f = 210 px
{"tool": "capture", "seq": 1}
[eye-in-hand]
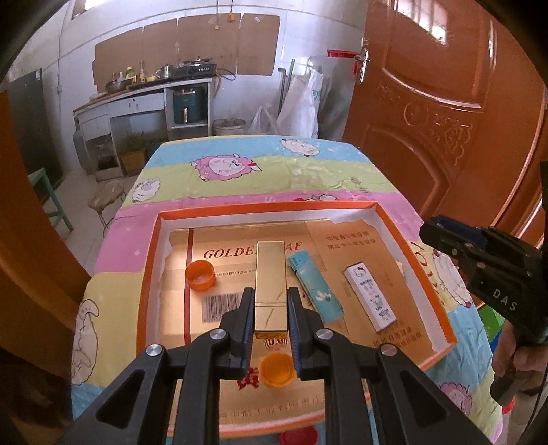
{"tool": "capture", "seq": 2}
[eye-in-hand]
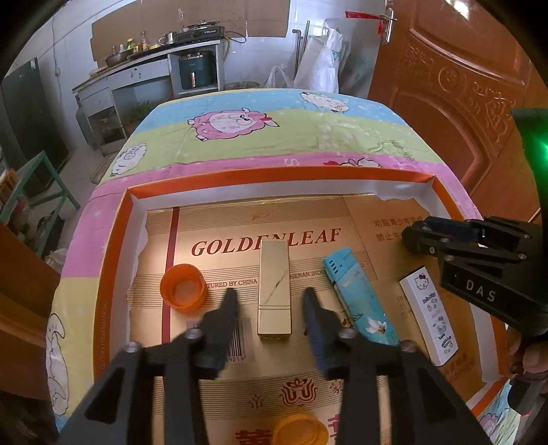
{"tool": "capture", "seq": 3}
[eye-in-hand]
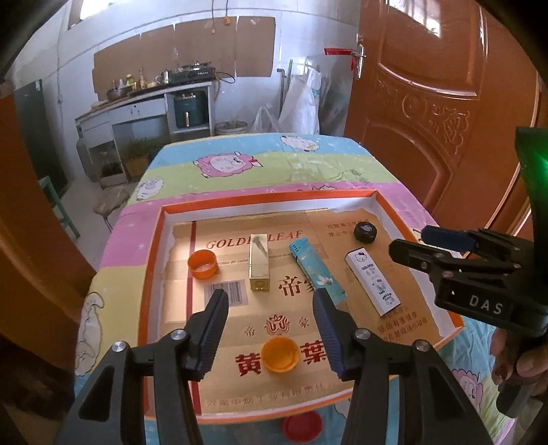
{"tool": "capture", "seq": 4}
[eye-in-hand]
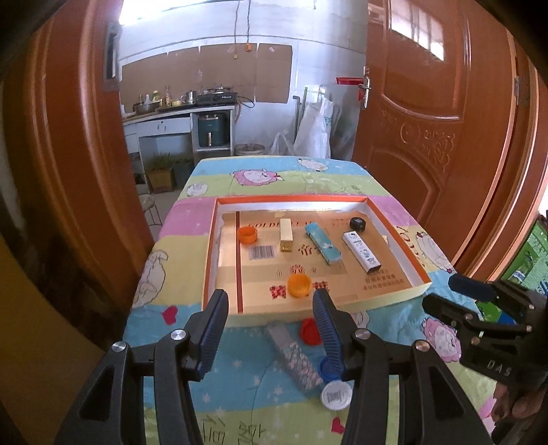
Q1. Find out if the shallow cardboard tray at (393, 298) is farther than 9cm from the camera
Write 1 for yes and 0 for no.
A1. 1

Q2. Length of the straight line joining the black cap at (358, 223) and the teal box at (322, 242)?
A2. Approx. 9.4cm.

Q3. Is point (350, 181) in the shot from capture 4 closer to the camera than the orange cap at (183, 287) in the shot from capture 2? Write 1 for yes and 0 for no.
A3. 0

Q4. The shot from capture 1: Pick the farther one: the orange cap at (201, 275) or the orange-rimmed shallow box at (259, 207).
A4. The orange-rimmed shallow box.

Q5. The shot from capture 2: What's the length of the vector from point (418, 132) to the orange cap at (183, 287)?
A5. Approx. 79.7cm.

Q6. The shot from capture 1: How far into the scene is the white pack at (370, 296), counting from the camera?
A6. Approx. 19.4cm.

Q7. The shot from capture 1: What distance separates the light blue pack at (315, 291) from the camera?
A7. Approx. 19.4cm.

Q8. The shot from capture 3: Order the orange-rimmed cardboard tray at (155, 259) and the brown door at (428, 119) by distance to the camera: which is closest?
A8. The orange-rimmed cardboard tray.

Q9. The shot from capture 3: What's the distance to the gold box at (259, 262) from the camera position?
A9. Approx. 19.6cm.

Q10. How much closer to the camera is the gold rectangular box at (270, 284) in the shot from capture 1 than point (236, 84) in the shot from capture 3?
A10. 137.6cm.

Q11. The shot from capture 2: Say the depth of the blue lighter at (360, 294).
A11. Approx. 11.8cm.

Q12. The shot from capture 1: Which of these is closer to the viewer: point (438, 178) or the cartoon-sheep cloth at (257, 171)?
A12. The cartoon-sheep cloth at (257, 171).

